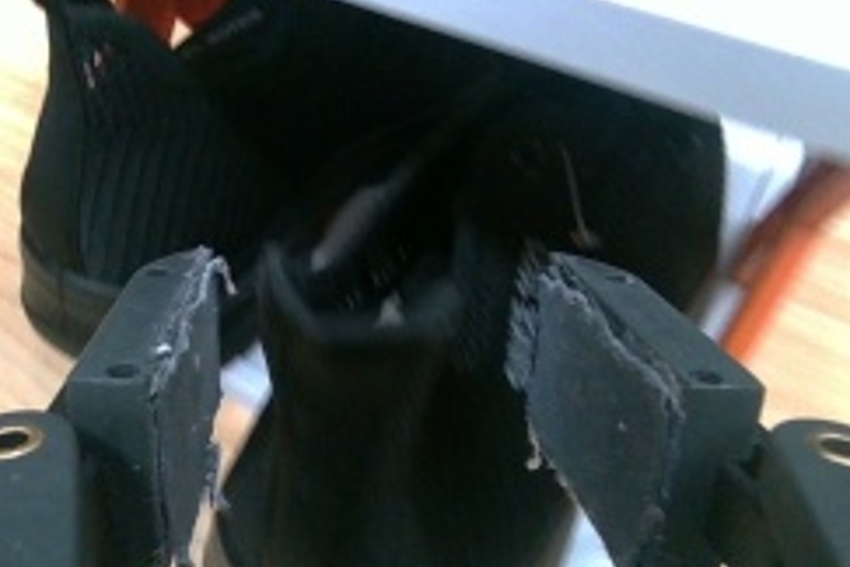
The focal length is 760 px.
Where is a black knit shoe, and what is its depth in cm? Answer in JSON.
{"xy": [145, 187], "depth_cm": 20.8}
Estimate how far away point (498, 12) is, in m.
0.110
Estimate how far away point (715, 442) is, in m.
0.074
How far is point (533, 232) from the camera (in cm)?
19.8
